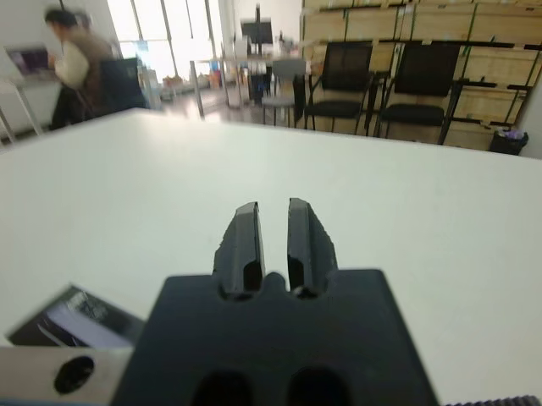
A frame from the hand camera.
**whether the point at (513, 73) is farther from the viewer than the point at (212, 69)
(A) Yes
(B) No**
B

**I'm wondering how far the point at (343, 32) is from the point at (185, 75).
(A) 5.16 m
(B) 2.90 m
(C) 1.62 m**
B

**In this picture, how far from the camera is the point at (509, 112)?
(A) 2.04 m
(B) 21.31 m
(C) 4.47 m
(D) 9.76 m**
A

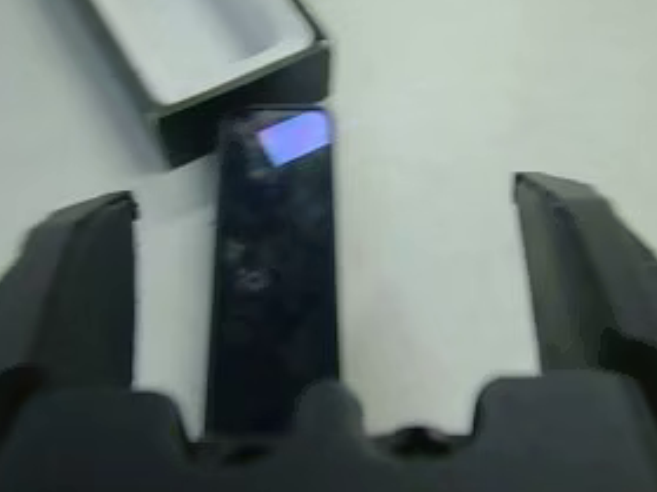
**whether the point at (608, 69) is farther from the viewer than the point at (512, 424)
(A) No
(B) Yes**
B

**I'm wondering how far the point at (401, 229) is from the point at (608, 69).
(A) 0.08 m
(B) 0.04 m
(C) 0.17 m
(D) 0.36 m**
A

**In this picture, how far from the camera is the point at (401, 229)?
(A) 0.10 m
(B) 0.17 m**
B

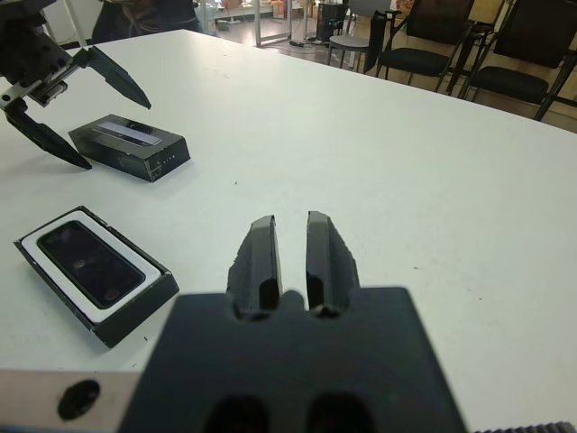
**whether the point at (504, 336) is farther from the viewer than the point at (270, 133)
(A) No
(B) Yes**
A

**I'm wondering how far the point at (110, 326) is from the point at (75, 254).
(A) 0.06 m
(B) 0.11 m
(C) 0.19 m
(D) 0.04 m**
A

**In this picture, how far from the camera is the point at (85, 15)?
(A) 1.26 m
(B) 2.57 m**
B

